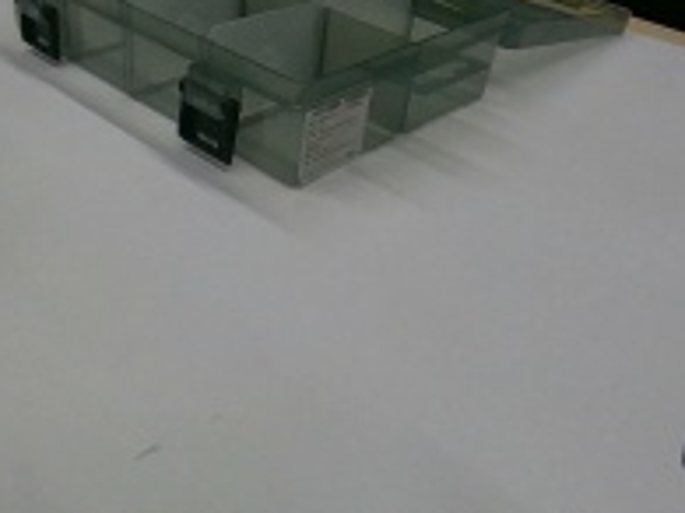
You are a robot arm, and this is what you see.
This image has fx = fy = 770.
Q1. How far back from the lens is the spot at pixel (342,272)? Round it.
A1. about 0.24 m

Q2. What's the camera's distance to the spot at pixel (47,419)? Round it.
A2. about 0.18 m

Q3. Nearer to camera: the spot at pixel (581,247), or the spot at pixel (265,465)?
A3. the spot at pixel (265,465)

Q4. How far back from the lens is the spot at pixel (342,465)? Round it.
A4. about 0.18 m

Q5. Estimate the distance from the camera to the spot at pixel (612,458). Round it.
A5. about 0.19 m

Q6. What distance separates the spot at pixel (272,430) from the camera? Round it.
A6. about 0.18 m

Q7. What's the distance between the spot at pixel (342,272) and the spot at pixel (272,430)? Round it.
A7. about 0.07 m

